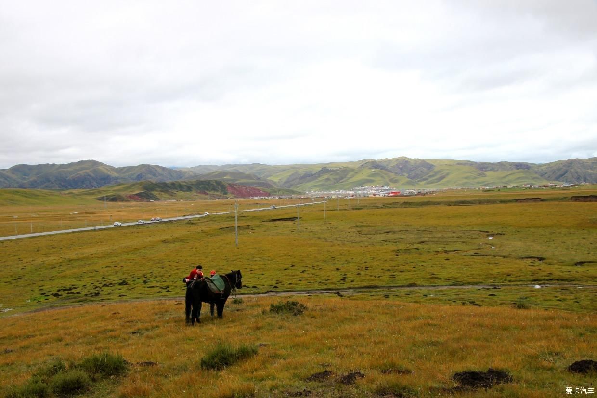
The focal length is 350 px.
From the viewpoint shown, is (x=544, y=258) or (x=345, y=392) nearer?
(x=345, y=392)

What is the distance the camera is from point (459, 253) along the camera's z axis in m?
51.6

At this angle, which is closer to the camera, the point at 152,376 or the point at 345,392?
the point at 345,392

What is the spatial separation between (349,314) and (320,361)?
7683mm

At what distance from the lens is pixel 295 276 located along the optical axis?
39.3m

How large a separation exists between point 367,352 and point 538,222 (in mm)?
84591

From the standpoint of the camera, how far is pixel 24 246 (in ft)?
230

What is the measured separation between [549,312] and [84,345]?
22612 millimetres

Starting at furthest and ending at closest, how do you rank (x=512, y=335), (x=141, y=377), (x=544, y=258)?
(x=544, y=258) > (x=512, y=335) > (x=141, y=377)

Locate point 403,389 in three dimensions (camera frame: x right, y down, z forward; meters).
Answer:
(2.59, 4.69, 8.52)

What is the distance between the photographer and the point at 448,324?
15.3 m

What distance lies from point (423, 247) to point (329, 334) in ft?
154

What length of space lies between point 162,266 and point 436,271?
35.9m

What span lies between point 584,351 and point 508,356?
253 centimetres

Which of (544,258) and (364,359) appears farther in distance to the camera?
(544,258)

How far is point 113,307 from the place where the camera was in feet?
83.3

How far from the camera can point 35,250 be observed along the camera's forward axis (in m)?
65.7

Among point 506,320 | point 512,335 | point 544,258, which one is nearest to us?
point 512,335

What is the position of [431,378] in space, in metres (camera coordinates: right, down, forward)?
(3.49, 4.71, 9.09)

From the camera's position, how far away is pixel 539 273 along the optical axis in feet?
118

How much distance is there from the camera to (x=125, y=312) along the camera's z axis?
22.2 metres

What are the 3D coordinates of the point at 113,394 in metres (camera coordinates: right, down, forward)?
(-5.02, 5.30, 9.37)

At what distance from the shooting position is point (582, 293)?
2658 centimetres
